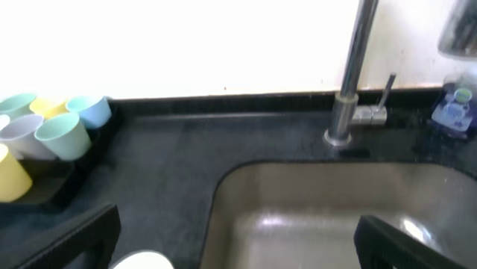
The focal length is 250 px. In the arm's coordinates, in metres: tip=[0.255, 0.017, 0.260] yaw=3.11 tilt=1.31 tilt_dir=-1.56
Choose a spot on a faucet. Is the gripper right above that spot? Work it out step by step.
Faucet: at (348, 115)
Going straight down, the gripper lands: below the picture
Gap right in the picture ~ 0.162 m
Gap up in the picture ~ 0.286 m
Picture right, in the arm's axes = (cos(yaw), sin(yaw)) = (cos(3.11), sin(3.11)) = (-1.000, 0.032)
Picture up, in the arm's axes = (-sin(yaw), cos(yaw)) = (-0.032, -1.000)
Move = gap right * picture right + gap up * picture up = 0.162 * (-1.000, 0.032) + 0.286 * (-0.032, -1.000) = (-0.171, -0.281) m
Target = tip + move = (0.255, 0.017) + (-0.171, -0.281) = (0.084, -0.264) m
Length of the move = sqrt((-0.171)**2 + (-0.281)**2) = 0.329 m
Lined up (within 0.02 m)? 0.329 >= 0.02, so no
